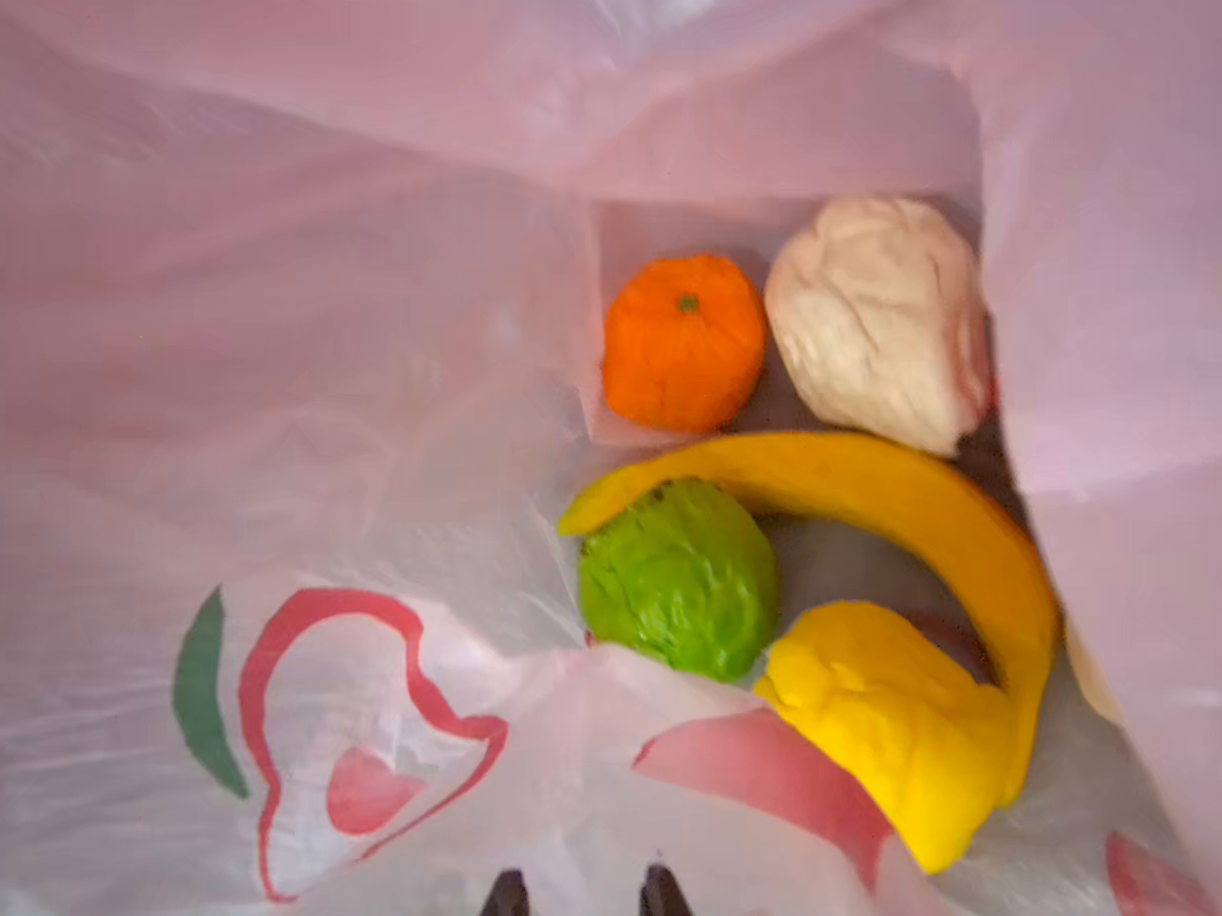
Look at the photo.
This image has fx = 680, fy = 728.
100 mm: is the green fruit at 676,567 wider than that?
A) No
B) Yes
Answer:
A
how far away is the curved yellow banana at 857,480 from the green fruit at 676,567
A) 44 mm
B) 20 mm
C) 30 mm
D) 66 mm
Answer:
D
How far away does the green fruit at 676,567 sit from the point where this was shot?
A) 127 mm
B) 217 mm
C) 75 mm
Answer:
B
